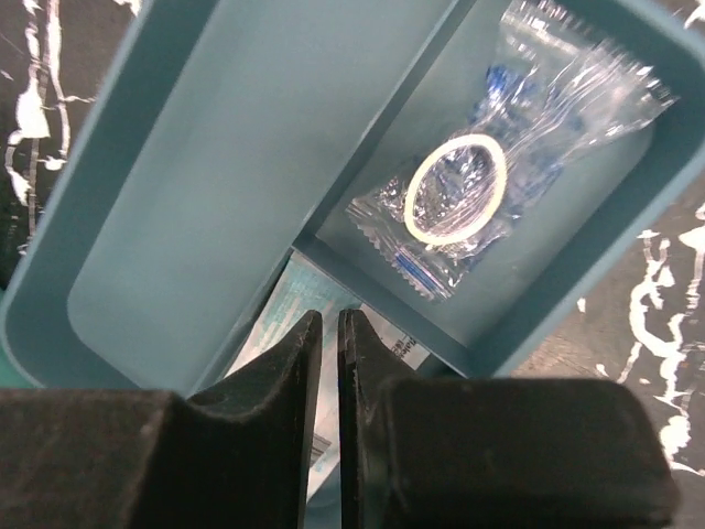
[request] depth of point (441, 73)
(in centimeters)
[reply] 14.0 cm
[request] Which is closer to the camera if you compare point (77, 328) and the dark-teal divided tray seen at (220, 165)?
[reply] the dark-teal divided tray seen at (220, 165)
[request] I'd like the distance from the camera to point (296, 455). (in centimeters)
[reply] 8.9 cm
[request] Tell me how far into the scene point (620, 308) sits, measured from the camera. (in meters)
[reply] 0.148 m
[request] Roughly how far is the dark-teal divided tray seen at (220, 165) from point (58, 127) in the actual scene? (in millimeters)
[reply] 72 mm
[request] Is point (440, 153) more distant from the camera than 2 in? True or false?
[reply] true
